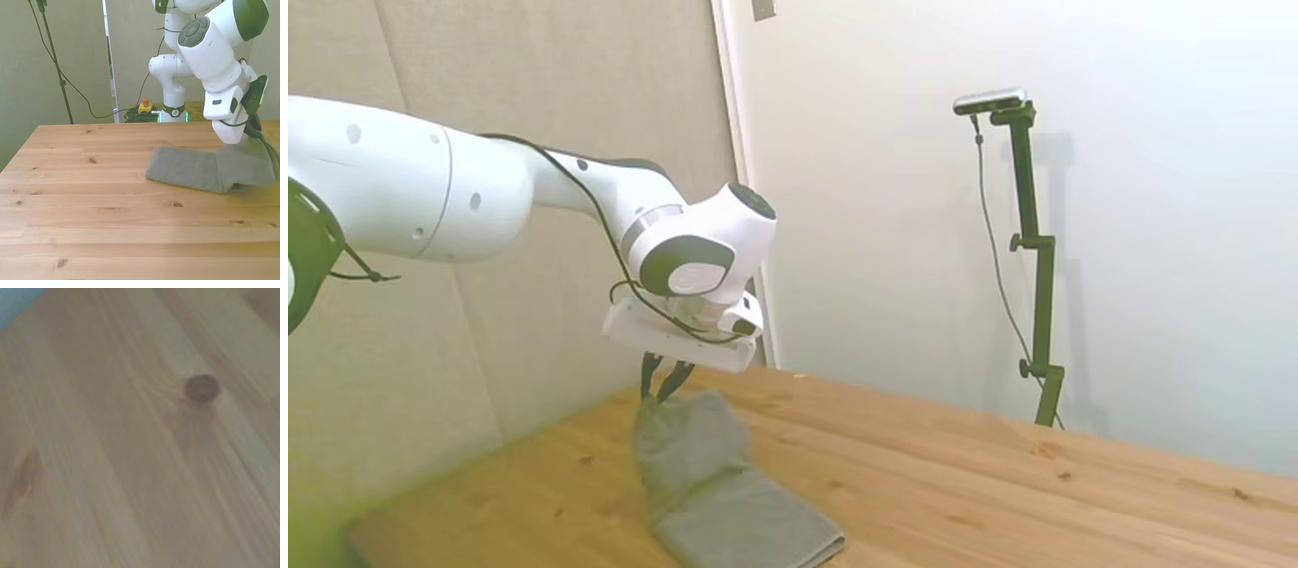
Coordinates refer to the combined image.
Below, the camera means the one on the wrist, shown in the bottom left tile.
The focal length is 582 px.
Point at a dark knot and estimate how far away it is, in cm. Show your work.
Location: (202, 389)
Opposite edges: (202, 374), (202, 403)
Span in pixels = 403 − 374 = 29 px
True span ≈ 2.0 cm
Depth = focal length × true span ÷ span in pixels = 582 × 2.0 ÷ 29 = 40.1 cm
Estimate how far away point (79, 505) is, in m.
0.39
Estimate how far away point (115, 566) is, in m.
0.35
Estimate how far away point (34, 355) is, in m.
0.47
